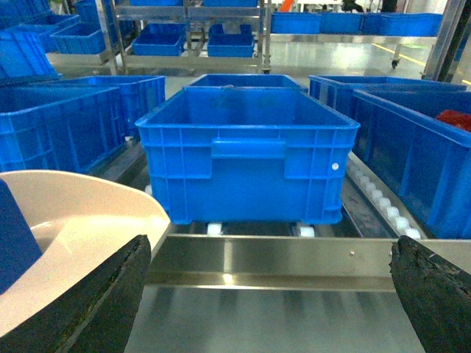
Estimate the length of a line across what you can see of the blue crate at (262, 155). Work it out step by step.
Actual size ~ 28.6 cm
Opposite edges: (146, 155), (346, 155)
Size in the image = 346 - 146 = 200 px
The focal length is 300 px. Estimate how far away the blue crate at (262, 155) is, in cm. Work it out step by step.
Distance = focal length * actual size / size in the image = 300 * 28.6 / 200 = 42.9 cm
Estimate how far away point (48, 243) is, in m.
0.282
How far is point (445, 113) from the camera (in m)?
0.688
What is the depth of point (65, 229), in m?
0.293
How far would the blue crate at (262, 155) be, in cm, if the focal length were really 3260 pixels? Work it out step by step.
Distance = focal length * actual size / size in the image = 3260 * 28.6 / 200 = 466.2 cm
